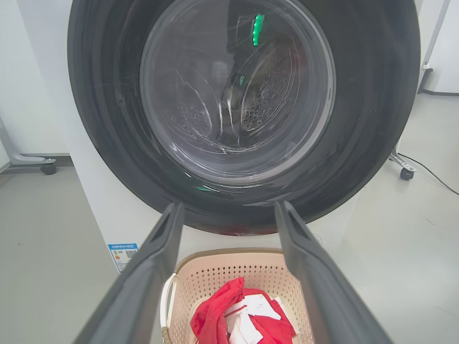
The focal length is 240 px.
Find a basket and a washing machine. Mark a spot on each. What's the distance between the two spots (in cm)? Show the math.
Basket: pixel (209, 268), depth ≈ 52.5 cm
Washing machine: pixel (167, 96), depth ≈ 40.5 cm
Difference across the image ≈ 35.5 cm
Depth difference = 52.5 - 40.5 = 12.0 cm
Distance = sqrt(difference across the image^2 + depth difference^2) = sqrt(35.5^2 + 12.0^2) = 37.5 cm
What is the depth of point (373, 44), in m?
0.280
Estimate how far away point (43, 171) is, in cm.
100.6
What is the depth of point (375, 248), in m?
0.708
